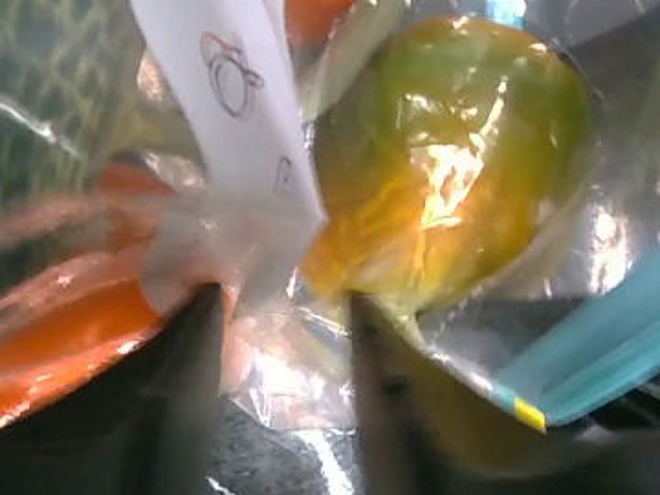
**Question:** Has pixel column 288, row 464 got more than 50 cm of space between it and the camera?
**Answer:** no

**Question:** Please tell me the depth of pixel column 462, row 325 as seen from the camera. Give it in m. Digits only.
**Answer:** 0.145

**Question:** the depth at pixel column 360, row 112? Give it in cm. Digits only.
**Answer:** 13.6

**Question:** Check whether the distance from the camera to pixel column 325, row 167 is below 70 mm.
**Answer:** no

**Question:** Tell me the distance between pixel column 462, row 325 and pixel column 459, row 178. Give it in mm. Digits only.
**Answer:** 31

